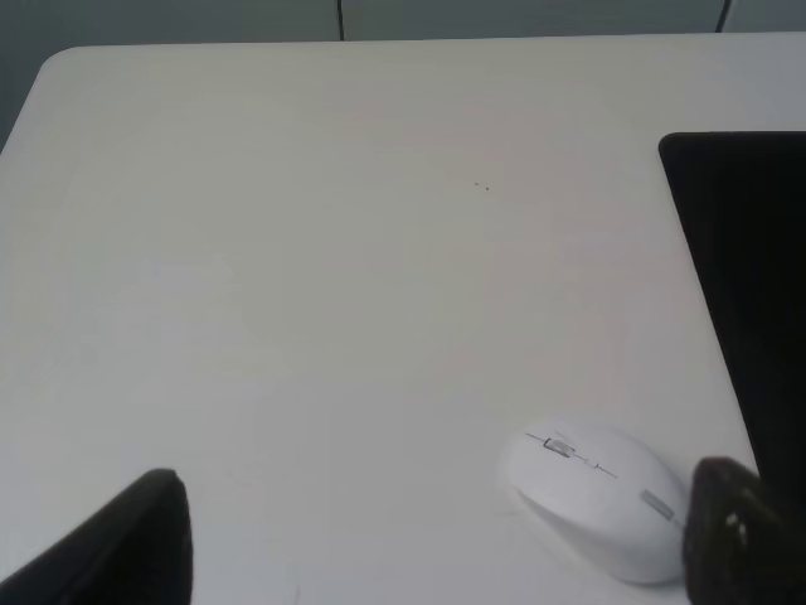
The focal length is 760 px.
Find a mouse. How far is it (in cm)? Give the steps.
Position in the image: (605, 498)
Edge pixels: (569, 544), (647, 448)
Span in the image = sqrt((647 - 569)**2 + (544 - 448)**2) = 124 px
Real span ~ 6.2 cm
Distance = focal length * real span / span in the image = 760 * 6.2 / 124 = 38.0 cm
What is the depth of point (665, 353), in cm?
45.5
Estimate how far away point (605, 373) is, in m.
0.447
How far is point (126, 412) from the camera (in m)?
0.428
